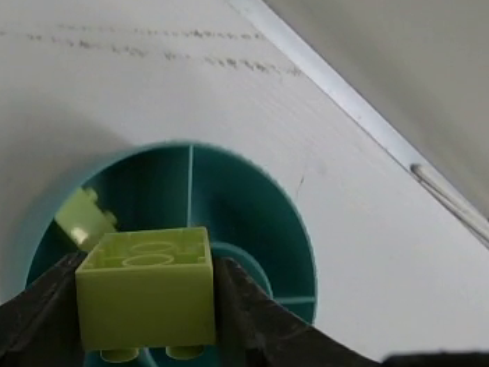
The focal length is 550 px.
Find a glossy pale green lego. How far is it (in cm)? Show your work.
Location: (80, 216)
Endpoints: (66, 233), (99, 208)
Size in pixels = √((99 - 66)² + (233 - 208)²) = 41 px
Actual size ≈ 2.0 cm
Depth = focal length · actual size / size in pixels = 550 · 2.0 / 41 = 26.8 cm
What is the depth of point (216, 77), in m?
0.356
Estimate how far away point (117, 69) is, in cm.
32.8
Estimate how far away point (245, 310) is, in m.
0.101
